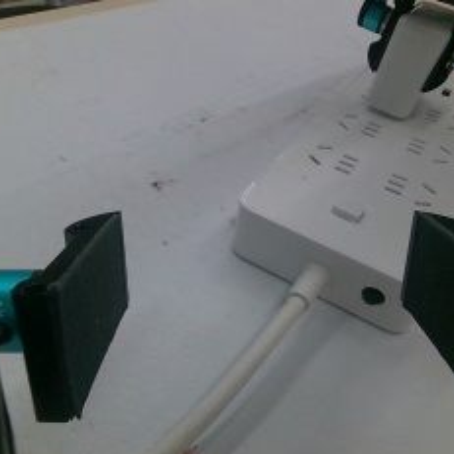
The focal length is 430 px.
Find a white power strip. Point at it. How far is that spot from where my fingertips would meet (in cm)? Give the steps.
Where the fingertips would meet: at (264, 264), depth ≈ 11.4 cm
White power strip: at (370, 168), depth ≈ 21.0 cm
Forward = object depth − fingertip depth = 21.0 − 11.4 = 9.6 cm
Right of the fingertips ≈ 6.1 cm
Down from the fingertips ≈ -4.1 cm
Total distance = √(forward² + right² + down²) = √(9.6² + 6.1² + (-4.1)²) = 12.1 cm
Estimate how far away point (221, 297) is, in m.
0.182
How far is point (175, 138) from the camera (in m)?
0.267
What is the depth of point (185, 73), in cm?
33.2
